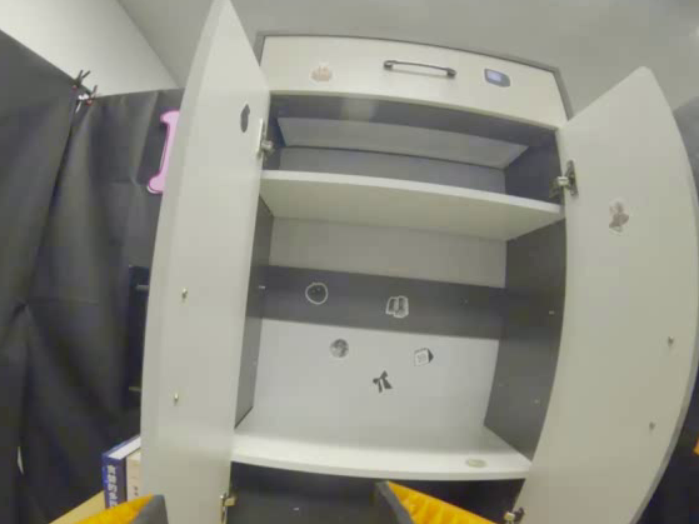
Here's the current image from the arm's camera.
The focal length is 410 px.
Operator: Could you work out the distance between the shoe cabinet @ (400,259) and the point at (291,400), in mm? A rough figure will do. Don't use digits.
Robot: Four hundred thirty millimetres.
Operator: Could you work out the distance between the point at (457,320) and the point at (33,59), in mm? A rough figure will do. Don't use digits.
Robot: One thousand seven hundred thirty-seven millimetres.
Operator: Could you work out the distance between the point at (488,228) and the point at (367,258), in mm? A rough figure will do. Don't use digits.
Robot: Two hundred seventy-eight millimetres.
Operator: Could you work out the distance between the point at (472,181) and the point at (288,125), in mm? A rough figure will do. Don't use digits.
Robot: Four hundred forty-eight millimetres.
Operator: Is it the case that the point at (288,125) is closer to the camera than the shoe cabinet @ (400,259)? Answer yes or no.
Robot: Yes.
